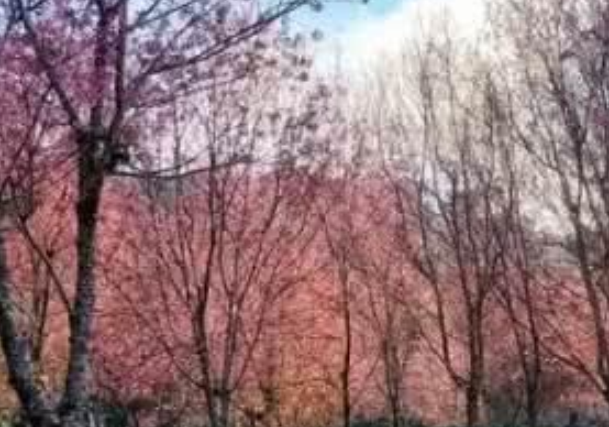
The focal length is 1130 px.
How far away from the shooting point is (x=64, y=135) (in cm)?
1096

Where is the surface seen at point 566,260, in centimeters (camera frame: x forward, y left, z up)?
(3461, -805, -146)

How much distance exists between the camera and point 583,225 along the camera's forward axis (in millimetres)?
28544

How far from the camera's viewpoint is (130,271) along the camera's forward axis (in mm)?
37038

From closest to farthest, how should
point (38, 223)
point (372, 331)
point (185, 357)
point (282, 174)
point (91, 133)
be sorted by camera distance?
point (91, 133) → point (38, 223) → point (282, 174) → point (185, 357) → point (372, 331)

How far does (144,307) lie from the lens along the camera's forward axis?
37.8m

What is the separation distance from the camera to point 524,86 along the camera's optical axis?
29325 millimetres

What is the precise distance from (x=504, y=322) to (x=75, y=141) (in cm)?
4293

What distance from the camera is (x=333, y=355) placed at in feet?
159

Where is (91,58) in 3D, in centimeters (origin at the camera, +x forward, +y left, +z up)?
(987, 184, 134)

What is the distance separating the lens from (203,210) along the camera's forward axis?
34.4 meters

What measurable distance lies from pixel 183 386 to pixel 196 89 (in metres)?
39.2

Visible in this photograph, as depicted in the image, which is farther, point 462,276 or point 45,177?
point 462,276

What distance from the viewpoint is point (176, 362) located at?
109ft

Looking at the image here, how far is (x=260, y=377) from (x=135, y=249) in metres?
10.3

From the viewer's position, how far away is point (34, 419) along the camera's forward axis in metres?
8.83

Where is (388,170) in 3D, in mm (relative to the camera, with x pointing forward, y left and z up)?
(38929, -2883, 1477)

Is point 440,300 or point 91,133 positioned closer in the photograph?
point 91,133

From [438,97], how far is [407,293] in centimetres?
870

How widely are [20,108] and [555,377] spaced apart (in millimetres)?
53332

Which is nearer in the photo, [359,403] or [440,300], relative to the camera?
[440,300]

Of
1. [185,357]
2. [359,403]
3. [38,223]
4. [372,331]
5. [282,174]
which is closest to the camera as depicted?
[38,223]

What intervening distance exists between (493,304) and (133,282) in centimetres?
1676
